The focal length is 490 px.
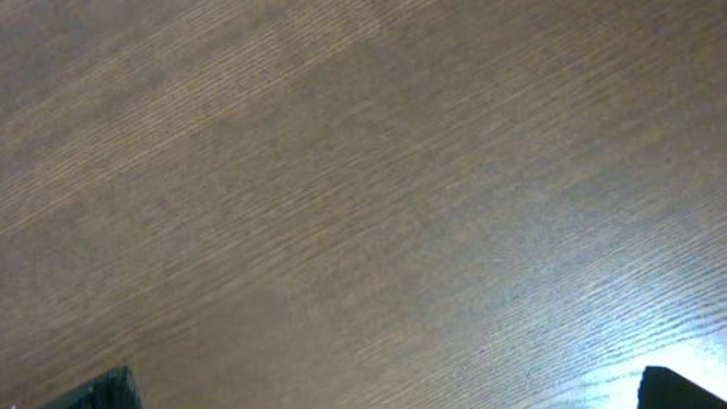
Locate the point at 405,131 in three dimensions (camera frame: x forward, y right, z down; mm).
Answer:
(302, 26, -45)

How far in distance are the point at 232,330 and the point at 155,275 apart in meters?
0.058

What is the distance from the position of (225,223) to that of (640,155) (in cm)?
26.3

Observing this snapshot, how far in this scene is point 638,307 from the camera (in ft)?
0.996

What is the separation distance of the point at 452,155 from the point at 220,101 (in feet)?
0.480

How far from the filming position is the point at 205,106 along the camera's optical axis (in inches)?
11.91

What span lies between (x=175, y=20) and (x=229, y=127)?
0.073 m

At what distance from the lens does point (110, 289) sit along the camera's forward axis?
0.305m

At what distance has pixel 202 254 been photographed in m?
0.304

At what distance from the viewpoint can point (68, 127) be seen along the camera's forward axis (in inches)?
11.93

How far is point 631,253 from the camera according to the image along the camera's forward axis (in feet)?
0.994

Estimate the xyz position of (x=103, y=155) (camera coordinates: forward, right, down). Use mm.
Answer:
(303, -160, -30)

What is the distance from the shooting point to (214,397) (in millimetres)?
306

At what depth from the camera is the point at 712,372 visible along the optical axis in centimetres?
30.4

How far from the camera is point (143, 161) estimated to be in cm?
30.3

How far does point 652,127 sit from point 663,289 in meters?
0.103

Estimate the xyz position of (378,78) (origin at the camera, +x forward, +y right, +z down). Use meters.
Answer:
(0.302, 0.009, -0.077)

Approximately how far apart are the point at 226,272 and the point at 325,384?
0.094 metres
